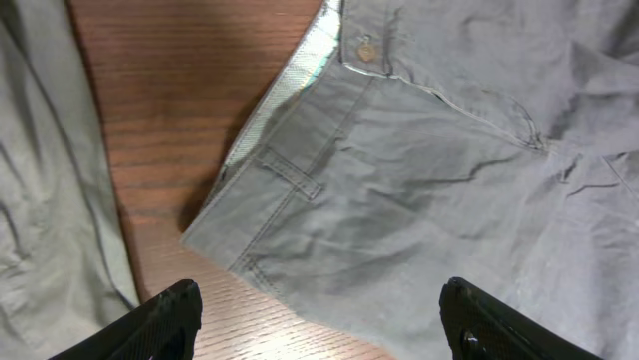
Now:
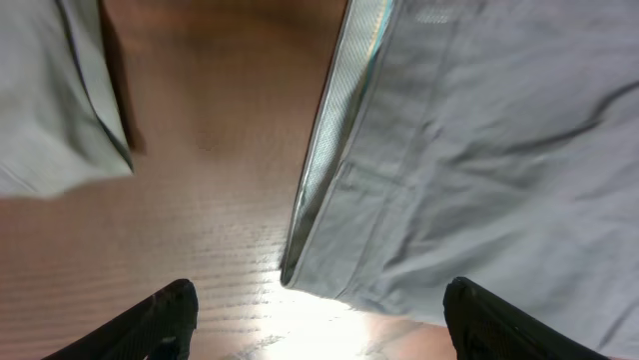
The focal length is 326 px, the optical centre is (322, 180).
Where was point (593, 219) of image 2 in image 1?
[525, 291]
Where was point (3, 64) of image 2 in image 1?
[48, 267]
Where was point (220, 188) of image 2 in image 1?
[218, 326]
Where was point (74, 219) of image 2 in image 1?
out of view
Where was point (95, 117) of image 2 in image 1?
[114, 290]
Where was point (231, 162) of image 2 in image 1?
[226, 302]
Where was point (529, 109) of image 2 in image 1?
[454, 215]
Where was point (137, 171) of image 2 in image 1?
hidden
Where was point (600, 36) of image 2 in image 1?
[489, 156]
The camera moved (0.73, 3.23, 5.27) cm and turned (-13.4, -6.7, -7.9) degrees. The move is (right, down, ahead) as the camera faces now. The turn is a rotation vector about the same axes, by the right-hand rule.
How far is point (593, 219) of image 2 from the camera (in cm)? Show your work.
Same point in image 1: (525, 291)
Lens distortion: small
Without the rotation = (525, 291) rotated by (13.4, 6.7, 7.9) degrees = (554, 246)
Parallax in x = 554 - 593 = -39 px
Pixels from centre = 554 - 322 = 232 px
Depth = (focal length * move right - pixels from centre * move ahead) / parallax = (326 * 0.73 - 232 * 5.27) / (-39) = (237.98 - 1222.64) / (-39) = -984.66 / (-39) = 25.2 cm
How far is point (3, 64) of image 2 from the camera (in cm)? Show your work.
Same point in image 1: (48, 267)
Lens distortion: small
Without the rotation = (48, 267) rotated by (13.4, 6.7, 7.9) degrees = (109, 153)
Parallax in x = 109 - 3 = 106 px
Pixels from centre = 109 - 322 = -213 px
Depth = (focal length * move right - pixels from centre * move ahead) / parallax = (326 * 0.73 - (-213) * 5.27) / 106 = (237.98 - (-1122.51)) / 106 = 1360.49 / 106 = 12.8 cm
